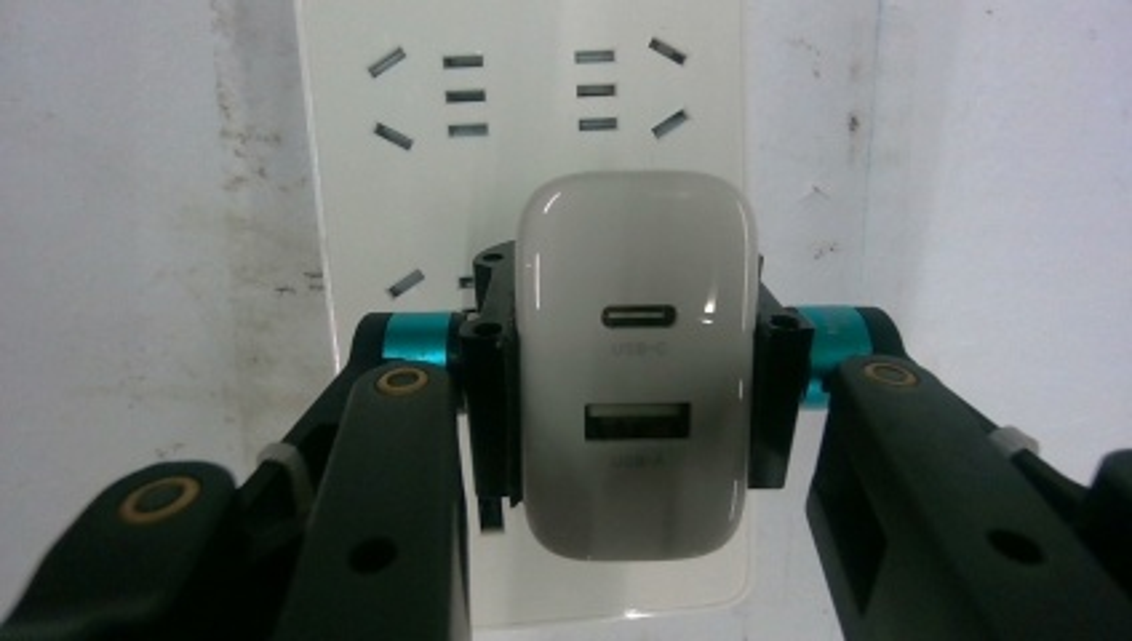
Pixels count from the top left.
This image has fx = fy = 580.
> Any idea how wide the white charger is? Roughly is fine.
25 mm.
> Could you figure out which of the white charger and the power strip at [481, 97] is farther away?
The power strip.
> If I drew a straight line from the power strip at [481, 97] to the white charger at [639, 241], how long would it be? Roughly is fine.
66 mm.
